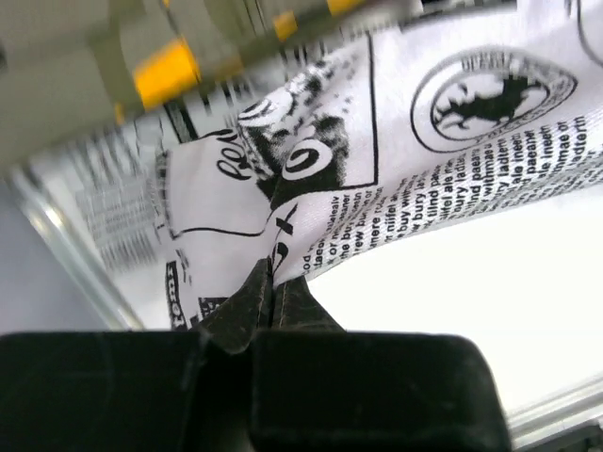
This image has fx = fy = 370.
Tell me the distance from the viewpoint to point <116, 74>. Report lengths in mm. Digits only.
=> 210
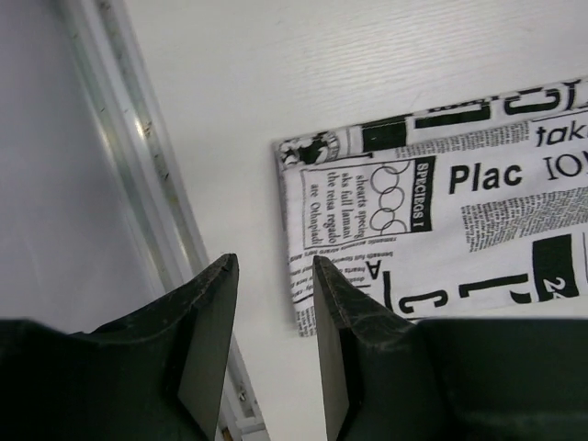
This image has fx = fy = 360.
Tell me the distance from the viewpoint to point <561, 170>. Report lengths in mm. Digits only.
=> 258
